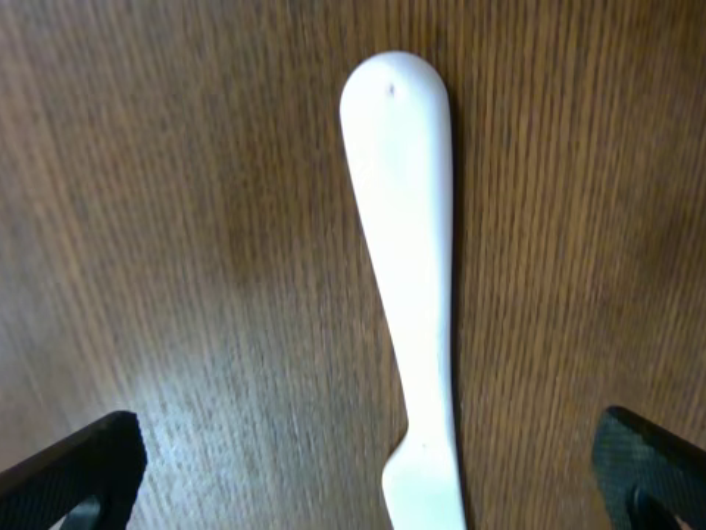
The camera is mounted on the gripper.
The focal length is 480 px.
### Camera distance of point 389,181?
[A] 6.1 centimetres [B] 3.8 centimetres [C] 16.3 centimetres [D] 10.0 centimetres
D

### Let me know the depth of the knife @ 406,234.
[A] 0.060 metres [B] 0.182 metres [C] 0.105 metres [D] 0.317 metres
C

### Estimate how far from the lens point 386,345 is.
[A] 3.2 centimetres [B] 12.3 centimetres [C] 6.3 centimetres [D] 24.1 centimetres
B

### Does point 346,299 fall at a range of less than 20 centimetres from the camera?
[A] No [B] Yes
B

